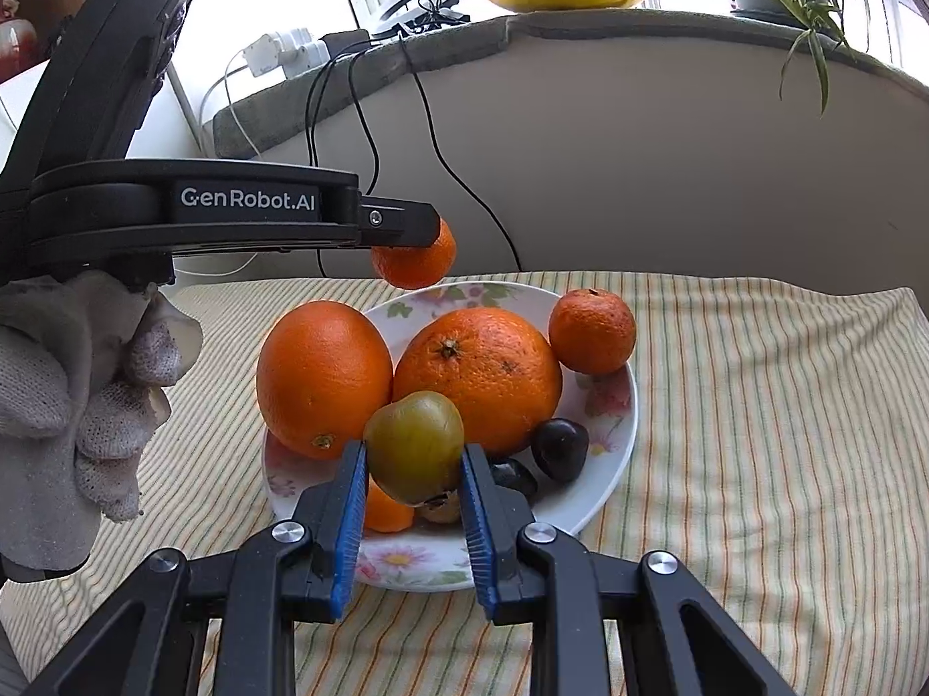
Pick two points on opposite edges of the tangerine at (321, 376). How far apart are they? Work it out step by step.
Real span ≈ 6.5 cm
Opposite edges: (275, 437), (365, 318)
Apparent span = √((365 − 275)² + (437 − 318)²) = 149 px
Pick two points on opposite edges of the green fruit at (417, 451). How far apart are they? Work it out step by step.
Real span ≈ 2.9 cm
Opposite edges: (395, 402), (438, 495)
Apparent span = √((438 − 395)² + (495 − 402)²) = 102 px
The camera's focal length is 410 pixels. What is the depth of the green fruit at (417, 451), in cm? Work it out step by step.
Depth = focal length × real span ÷ apparent span = 410 × 2.9 ÷ 102 = 11.7 cm
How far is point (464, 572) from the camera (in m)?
0.124
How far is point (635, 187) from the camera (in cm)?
33.3
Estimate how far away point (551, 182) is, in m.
0.369
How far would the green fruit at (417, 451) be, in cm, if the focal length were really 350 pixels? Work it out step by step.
Depth = focal length × real span ÷ apparent span = 350 × 2.9 ÷ 102 = 10.0 cm
